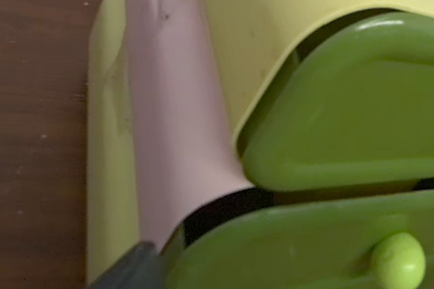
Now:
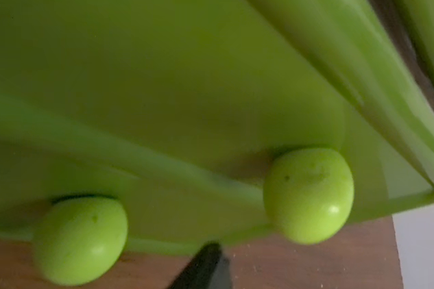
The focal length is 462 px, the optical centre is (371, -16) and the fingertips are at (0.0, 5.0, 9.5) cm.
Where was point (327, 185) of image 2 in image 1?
[397, 258]
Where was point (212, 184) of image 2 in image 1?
[353, 280]
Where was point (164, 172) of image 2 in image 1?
[322, 288]
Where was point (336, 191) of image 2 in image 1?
[404, 258]
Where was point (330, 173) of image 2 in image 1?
[396, 251]
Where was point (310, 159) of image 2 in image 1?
[382, 248]
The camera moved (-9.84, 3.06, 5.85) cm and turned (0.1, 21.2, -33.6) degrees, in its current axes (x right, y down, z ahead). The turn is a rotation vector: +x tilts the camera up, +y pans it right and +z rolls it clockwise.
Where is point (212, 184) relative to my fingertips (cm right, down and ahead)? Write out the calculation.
Match in image 1: (353, 280)
Lens distortion: small, but non-square pixels can throw off triangulation
Depth by eye: about 12.8 cm
Right of the camera: about -4.4 cm
Down from the camera: about 5.2 cm
From the fingertips = (right, down, depth) - fingertips = (-4.4, 5.2, 12.8) - (0.0, 5.0, 9.5) = (-4.4, 0.2, 3.3) cm
Between the fingers? no
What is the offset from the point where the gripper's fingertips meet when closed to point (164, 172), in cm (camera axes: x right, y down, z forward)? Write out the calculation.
Match in image 1: (322, 288)
Lens distortion: small, but non-square pixels can throw off triangulation
Depth by eye: about 12.0 cm
Right of the camera: about -5.4 cm
Down from the camera: about 4.5 cm
From the fingertips = (right, down, depth) - fingertips = (-5.4, 4.5, 12.0) - (0.0, 5.0, 9.5) = (-5.4, -0.5, 2.5) cm
Between the fingers? no
